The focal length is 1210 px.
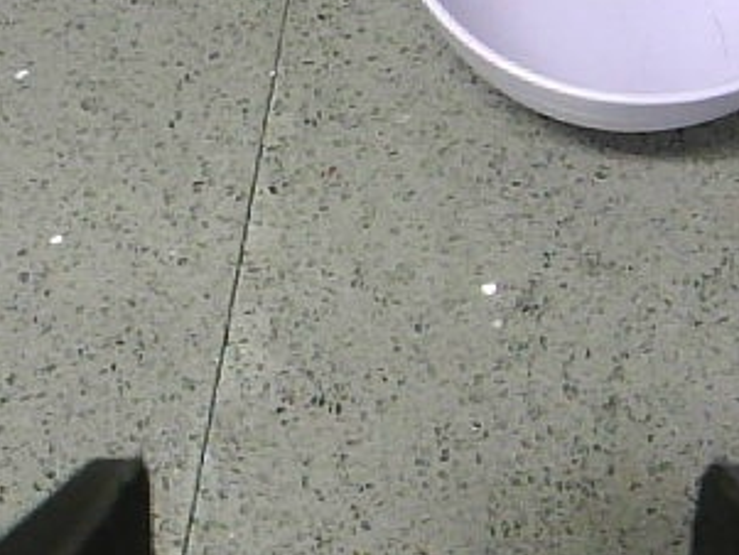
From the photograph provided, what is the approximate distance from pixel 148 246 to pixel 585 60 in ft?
0.461

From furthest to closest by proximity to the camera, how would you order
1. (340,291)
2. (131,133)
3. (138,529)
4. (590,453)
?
(131,133)
(340,291)
(590,453)
(138,529)

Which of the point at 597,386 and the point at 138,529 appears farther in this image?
the point at 597,386

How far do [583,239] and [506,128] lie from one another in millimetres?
42

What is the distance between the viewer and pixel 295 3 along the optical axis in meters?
0.389

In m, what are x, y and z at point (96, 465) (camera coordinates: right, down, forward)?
(-0.025, 0.017, 0.115)

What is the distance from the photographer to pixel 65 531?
3.95 inches

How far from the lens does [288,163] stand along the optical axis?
0.370 m

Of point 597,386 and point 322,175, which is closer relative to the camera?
point 597,386

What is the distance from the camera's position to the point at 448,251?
1.159 feet

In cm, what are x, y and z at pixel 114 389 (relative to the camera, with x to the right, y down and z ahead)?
(-7.2, 3.2, 35.1)

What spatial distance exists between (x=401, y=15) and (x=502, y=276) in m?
0.093

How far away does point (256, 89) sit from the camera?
380 millimetres

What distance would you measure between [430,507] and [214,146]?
12.9 cm

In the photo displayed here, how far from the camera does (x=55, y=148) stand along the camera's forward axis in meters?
0.381

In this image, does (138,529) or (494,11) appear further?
(494,11)

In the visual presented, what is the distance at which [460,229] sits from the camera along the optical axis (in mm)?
355

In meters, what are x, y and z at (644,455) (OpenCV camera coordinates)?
(0.074, 0.048, 0.326)

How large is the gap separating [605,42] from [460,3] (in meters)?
0.047

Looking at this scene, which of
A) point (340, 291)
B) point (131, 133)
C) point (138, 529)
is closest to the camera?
point (138, 529)

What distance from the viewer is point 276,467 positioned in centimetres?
33.7

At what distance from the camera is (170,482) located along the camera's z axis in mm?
339

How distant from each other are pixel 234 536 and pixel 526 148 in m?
0.139
